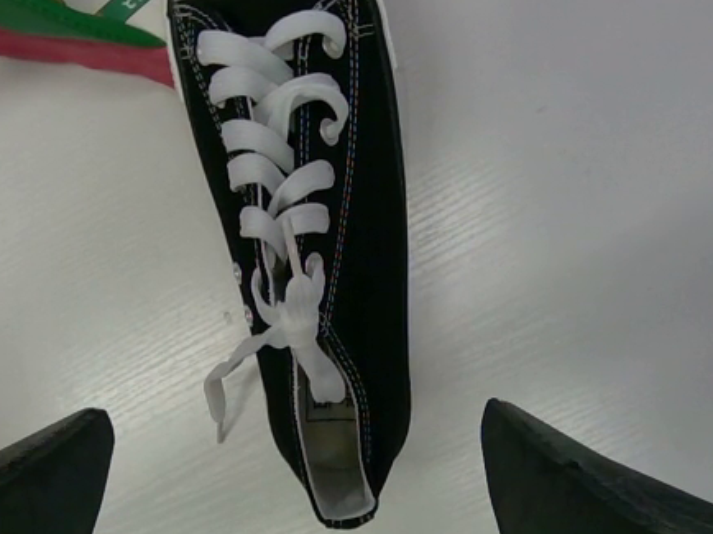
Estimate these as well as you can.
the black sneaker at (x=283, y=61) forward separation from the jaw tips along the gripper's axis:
140 millimeters
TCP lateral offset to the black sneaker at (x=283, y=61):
6 millimeters to the left
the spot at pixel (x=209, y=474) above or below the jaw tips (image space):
below
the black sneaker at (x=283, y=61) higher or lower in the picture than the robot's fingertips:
higher
